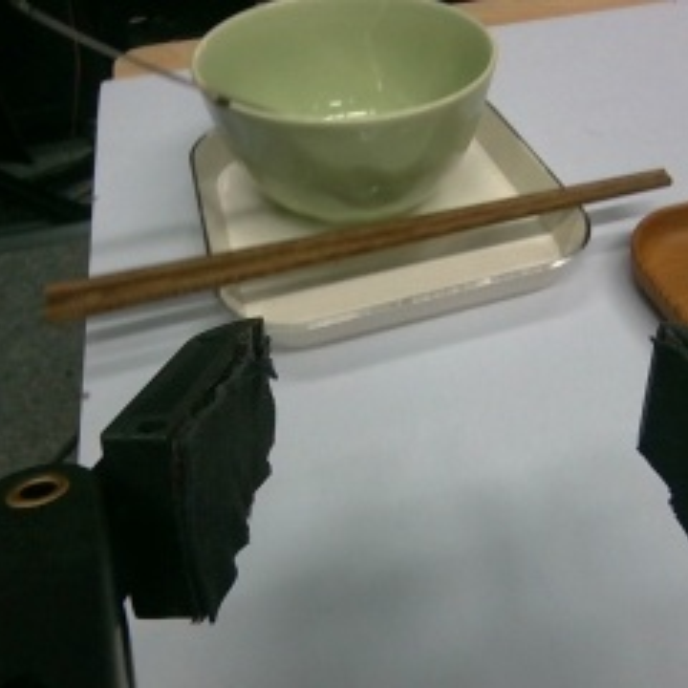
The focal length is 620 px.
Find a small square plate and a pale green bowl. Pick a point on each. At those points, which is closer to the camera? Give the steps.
Small square plate: pixel (517, 242), depth ~ 26.8 cm
Pale green bowl: pixel (345, 81), depth ~ 30.4 cm
Compare the depths: 26.8 < 30.4
Answer: small square plate
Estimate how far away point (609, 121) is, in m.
0.337
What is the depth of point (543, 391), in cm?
21.7
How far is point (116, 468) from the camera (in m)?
0.067
